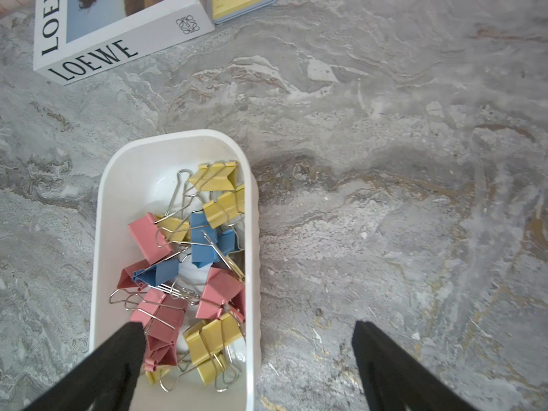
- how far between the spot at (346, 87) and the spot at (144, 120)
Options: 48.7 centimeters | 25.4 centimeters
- 25.4 centimeters
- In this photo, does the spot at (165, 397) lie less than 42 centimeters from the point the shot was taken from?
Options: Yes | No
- Yes
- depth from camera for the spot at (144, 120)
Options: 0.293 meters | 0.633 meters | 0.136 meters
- 0.293 meters
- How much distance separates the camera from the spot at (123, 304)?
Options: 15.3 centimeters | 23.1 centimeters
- 23.1 centimeters
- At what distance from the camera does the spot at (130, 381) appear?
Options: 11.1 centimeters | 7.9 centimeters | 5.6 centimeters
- 7.9 centimeters
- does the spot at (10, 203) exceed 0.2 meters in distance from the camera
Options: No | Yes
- Yes
